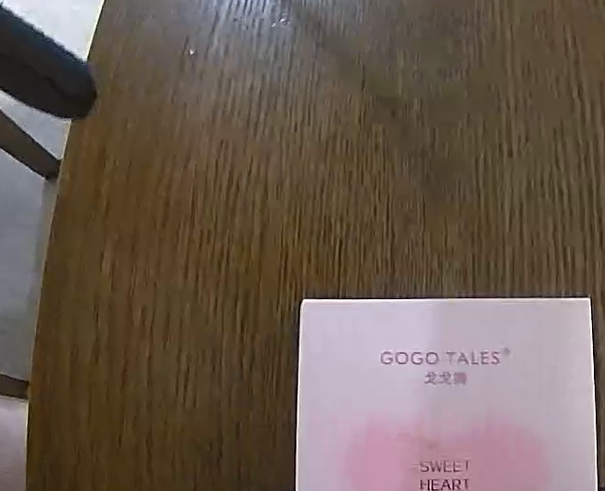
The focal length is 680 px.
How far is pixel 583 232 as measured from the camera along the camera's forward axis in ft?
0.57

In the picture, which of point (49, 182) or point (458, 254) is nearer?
point (458, 254)

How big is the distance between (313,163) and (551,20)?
86 millimetres

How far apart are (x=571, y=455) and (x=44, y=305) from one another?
15.6 centimetres

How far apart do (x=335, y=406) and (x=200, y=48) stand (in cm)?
13.3

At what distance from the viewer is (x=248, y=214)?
195 millimetres

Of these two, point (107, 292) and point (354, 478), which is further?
point (107, 292)

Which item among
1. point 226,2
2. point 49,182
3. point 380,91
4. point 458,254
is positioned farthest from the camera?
point 49,182

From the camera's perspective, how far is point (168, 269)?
0.20 meters

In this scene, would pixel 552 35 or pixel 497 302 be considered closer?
pixel 497 302

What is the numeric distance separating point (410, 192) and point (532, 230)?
3.5 centimetres

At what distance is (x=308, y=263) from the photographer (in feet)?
0.61

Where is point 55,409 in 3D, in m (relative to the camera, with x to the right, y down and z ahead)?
(-0.075, 0.045, 0.191)

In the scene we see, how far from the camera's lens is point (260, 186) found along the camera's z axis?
0.20 m

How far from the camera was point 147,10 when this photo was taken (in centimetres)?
23.0

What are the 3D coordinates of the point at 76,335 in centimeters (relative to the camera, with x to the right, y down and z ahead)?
(-6.8, 2.5, 19.6)

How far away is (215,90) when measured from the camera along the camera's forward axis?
21.2 centimetres

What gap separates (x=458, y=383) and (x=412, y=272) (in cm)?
5.0

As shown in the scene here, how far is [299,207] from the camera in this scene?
19.2 cm

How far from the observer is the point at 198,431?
0.18 meters

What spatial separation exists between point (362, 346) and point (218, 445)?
6.0cm

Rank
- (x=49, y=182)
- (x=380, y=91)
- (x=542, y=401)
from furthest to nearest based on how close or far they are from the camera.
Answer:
(x=49, y=182) → (x=380, y=91) → (x=542, y=401)

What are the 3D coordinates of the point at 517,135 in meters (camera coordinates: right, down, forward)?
(0.059, -0.032, 0.186)
